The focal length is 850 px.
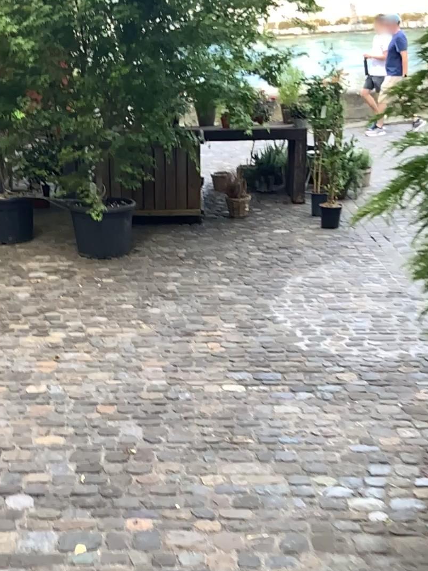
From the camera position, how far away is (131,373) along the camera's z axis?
13.6 ft

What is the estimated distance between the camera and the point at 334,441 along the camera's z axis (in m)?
3.47

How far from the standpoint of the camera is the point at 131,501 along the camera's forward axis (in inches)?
117

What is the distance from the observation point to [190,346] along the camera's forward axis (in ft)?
14.9

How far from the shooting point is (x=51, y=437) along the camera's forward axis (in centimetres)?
344

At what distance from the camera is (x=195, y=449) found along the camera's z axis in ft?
11.1

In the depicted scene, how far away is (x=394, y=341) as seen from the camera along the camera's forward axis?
15.2 feet
